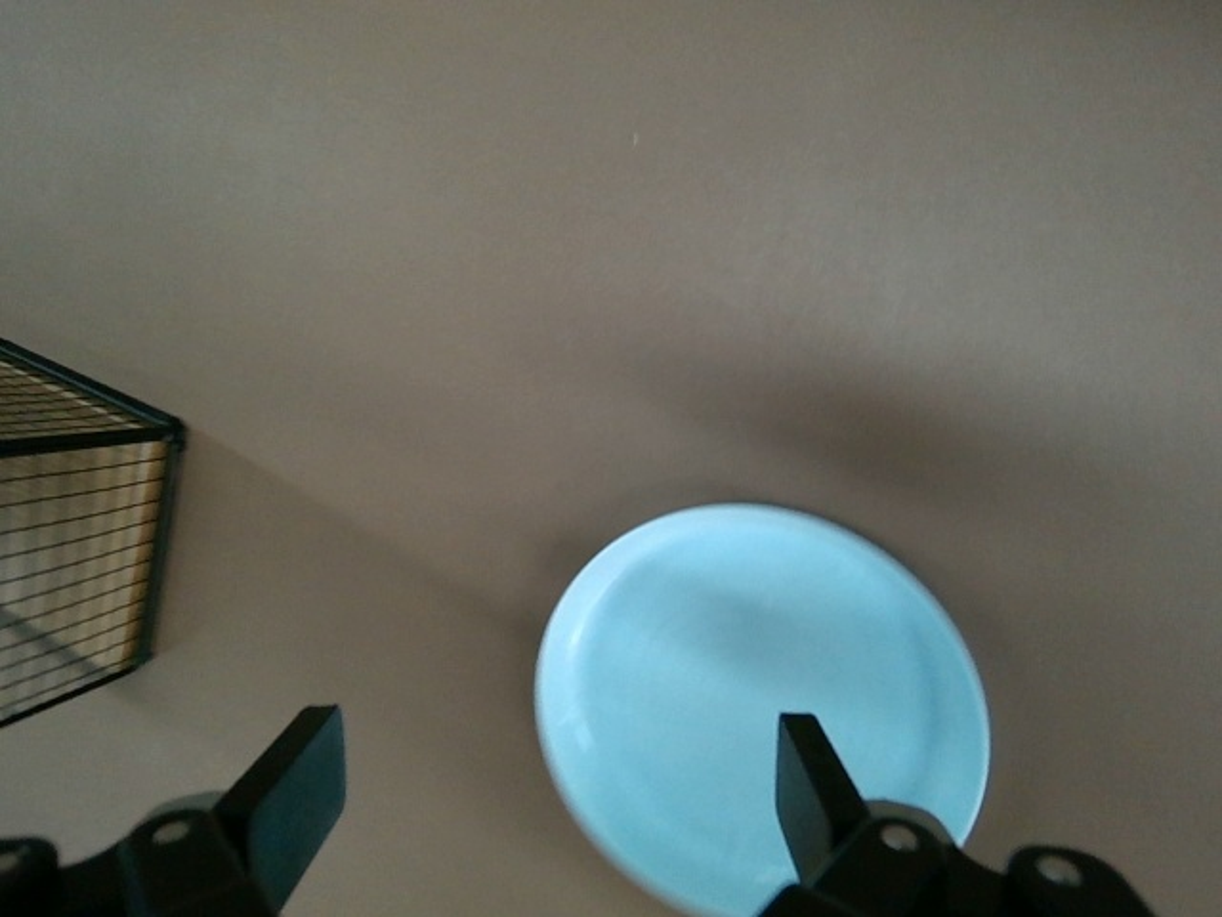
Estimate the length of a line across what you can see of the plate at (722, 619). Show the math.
Actual size ≈ 18.6 cm
Edge pixels: (549, 771), (953, 629)
Size in pixels = √((953 − 549)² + (771 − 629)²) = 428 px
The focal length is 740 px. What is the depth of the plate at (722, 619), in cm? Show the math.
Depth = focal length × actual size / size in pixels = 740 × 18.6 / 428 = 32.2 cm
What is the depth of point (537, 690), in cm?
33.6
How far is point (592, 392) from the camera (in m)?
0.325
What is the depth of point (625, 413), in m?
0.321
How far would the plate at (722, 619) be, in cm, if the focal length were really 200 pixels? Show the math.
Depth = focal length × actual size / size in pixels = 200 × 18.6 / 428 = 8.7 cm
